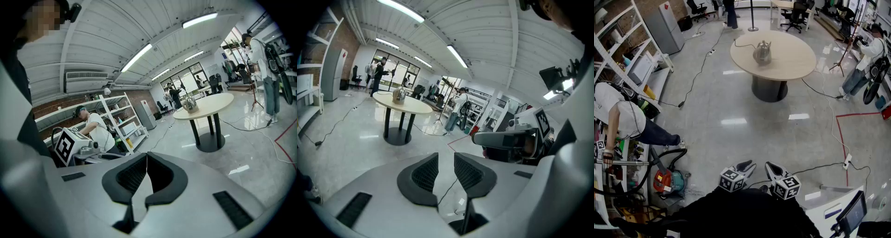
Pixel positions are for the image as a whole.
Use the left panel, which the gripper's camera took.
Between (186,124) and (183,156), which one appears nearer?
(183,156)

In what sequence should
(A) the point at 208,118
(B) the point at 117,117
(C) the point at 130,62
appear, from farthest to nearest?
1. (B) the point at 117,117
2. (C) the point at 130,62
3. (A) the point at 208,118

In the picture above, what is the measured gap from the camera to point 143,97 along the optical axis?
16.248 ft

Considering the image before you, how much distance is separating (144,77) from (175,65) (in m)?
2.56

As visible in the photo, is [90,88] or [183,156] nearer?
[183,156]

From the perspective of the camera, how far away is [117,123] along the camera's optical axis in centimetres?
201.3

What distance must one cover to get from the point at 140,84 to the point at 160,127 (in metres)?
3.43

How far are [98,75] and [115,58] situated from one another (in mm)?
775

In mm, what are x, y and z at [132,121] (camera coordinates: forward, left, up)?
(3384, 730, -145)

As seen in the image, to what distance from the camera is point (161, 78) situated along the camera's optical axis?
5272 millimetres

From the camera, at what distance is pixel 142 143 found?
2537 mm

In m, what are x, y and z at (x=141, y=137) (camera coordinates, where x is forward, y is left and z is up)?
(2.678, 0.222, -0.767)

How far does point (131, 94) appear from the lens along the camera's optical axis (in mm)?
4091

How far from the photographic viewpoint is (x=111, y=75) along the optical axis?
2.48 m

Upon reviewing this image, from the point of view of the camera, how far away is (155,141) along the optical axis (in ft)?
7.61

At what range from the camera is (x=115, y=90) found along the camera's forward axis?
3178mm

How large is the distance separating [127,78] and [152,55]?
166.7 centimetres
